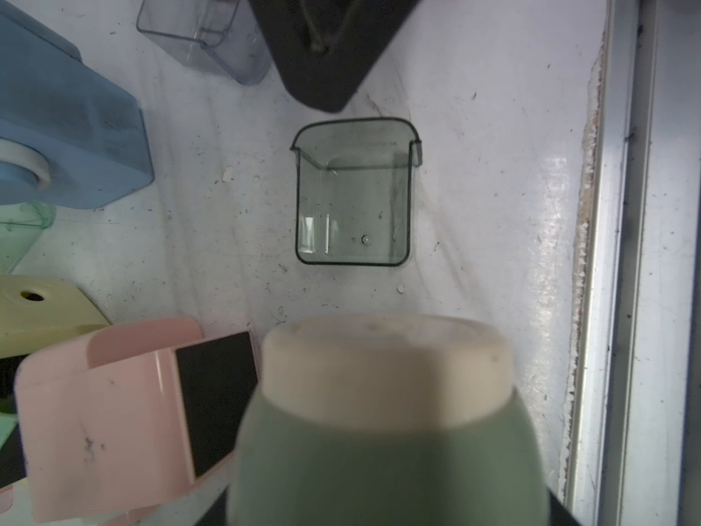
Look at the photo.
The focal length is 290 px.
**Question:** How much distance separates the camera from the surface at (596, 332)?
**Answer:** approximately 119 mm

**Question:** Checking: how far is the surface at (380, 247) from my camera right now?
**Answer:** approximately 145 mm

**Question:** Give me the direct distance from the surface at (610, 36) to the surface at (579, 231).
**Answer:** approximately 85 mm

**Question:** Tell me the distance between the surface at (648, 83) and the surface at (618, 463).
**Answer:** approximately 155 mm

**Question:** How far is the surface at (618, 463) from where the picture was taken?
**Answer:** approximately 114 mm

